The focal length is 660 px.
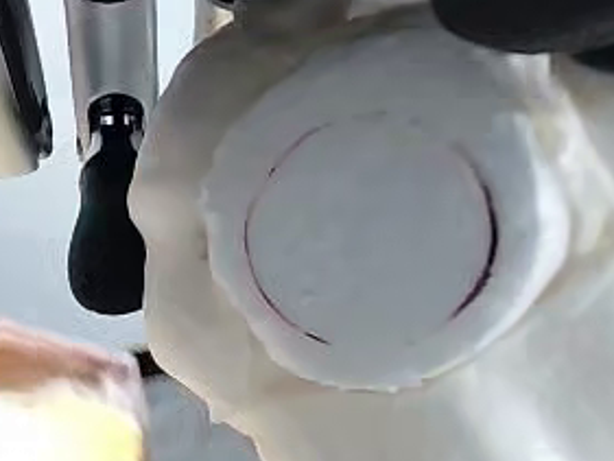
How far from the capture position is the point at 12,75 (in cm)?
10.6

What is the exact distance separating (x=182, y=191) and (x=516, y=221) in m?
0.040

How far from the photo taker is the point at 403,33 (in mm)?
74

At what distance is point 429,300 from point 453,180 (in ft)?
0.040

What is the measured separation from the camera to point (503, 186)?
0.225 ft

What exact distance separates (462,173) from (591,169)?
0.043 feet

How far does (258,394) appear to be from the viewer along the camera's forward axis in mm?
82

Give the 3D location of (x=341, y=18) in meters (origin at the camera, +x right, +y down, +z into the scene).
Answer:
(0.004, -0.025, 0.082)

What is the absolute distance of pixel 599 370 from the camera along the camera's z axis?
0.236 feet

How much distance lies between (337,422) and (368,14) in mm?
47

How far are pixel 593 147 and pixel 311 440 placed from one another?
1.71 inches

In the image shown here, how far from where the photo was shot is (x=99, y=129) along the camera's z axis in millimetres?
132

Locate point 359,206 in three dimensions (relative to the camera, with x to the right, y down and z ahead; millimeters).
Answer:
(5, -2, 72)

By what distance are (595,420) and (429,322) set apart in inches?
0.79

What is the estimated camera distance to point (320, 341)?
0.234 feet

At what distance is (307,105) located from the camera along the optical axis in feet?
0.243

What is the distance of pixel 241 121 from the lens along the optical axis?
7.6cm

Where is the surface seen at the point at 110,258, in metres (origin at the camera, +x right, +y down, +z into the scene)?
(-0.041, 0.006, 0.133)
